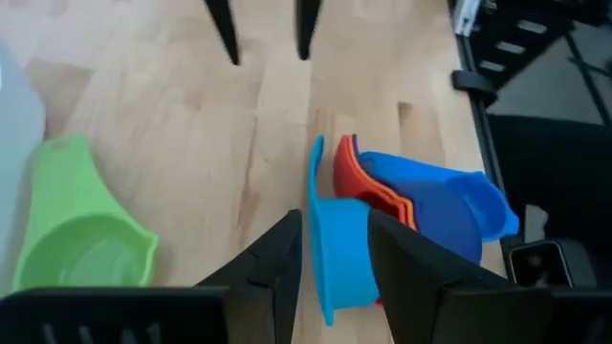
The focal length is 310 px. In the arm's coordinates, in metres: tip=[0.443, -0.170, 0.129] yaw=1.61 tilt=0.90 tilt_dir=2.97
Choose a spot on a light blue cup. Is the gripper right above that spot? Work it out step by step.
Light blue cup: pixel (340, 253)
Where the gripper would land: (278, 290)
Error right in the picture ~ 0.024 m
Error up in the picture ~ 0.010 m
Picture right, in the arm's axes = (cos(yaw), sin(yaw)) = (cos(1.61), sin(1.61)) = (-0.039, 0.999)
Picture up, in the arm's axes = (-sin(yaw), cos(yaw)) = (-0.999, -0.039)
Move = error right * picture right + error up * picture up = 0.024 * (-0.039, 0.999) + 0.010 * (-0.999, -0.039) = (-0.011, 0.024) m
New position = tip + move = (0.443, -0.170) + (-0.011, 0.024) = (0.432, -0.146) m
Length of the move = sqrt((-0.011)**2 + 0.024**2) = 0.026 m
Lined up (within 0.02 m)? 0.026 >= 0.02, so no
